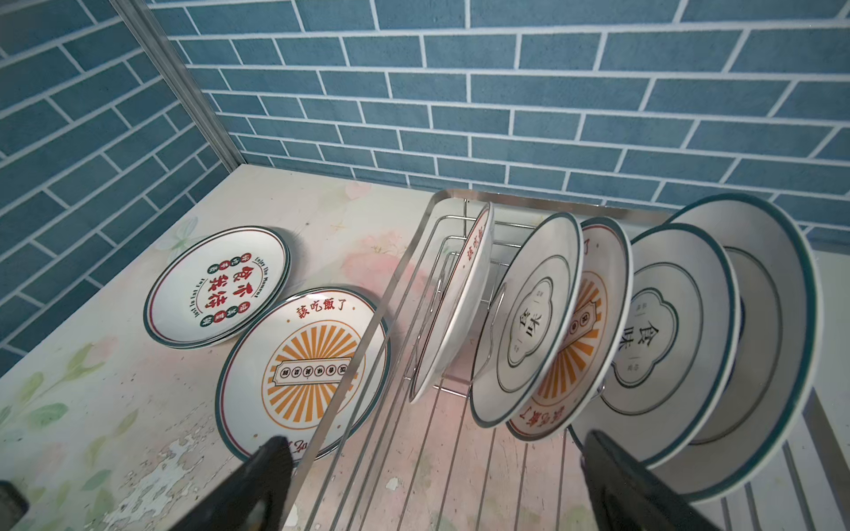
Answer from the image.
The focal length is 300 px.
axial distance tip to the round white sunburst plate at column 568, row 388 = 9.4 cm
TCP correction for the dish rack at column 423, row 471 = 0.6 cm left; 20.0 cm down
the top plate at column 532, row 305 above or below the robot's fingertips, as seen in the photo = above
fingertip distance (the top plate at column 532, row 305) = 19.6 cm
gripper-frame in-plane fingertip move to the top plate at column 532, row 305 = 9.2 cm right; 5.2 cm down
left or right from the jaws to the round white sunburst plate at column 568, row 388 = right
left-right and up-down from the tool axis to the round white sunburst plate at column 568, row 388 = 9.8 cm right; 7.3 cm down
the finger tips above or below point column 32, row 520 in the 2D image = above
